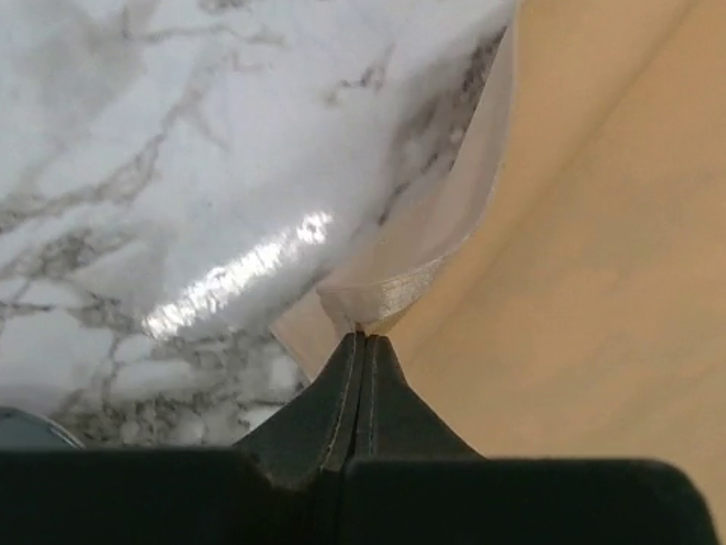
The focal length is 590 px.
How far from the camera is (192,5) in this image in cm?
23.0

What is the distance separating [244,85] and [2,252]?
0.12m

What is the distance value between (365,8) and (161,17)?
0.08 m

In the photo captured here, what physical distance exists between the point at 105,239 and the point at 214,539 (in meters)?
0.23

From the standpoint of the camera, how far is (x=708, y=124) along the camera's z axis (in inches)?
9.29

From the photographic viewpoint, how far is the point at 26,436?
0.764ft

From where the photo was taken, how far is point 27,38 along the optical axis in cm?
23.1

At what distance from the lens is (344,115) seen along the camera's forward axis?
23.5 cm

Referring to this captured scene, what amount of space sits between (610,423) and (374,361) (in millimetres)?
171

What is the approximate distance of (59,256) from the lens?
0.24m

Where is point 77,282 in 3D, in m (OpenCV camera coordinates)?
(-0.114, 0.004, 0.242)

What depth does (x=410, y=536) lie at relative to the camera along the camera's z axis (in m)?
0.03

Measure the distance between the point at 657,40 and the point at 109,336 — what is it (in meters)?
0.25

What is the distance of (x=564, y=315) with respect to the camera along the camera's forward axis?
243 millimetres

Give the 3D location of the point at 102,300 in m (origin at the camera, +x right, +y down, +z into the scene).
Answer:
(-0.105, 0.011, 0.243)

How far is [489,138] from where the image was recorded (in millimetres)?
229

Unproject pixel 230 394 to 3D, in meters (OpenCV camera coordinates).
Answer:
(-0.054, 0.050, 0.247)
